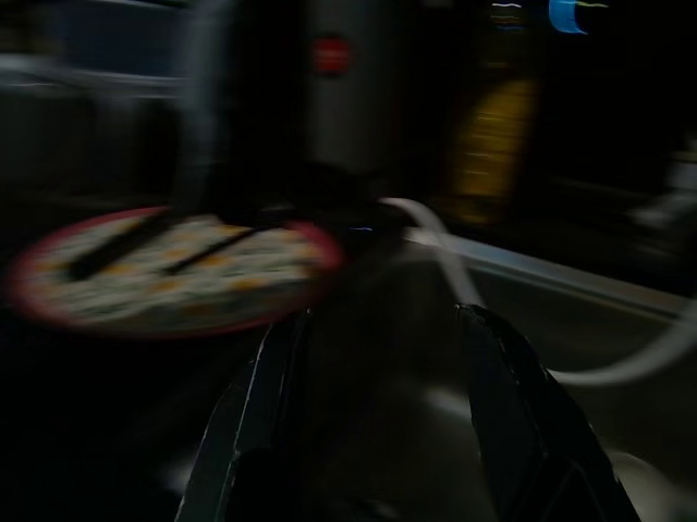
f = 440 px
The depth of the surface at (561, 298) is 0.436 meters.
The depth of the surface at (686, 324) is 0.387 meters.
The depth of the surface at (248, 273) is 0.322 meters.
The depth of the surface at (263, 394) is 0.075 meters.
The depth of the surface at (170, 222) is 0.389 meters.
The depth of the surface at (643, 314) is 0.405 meters.
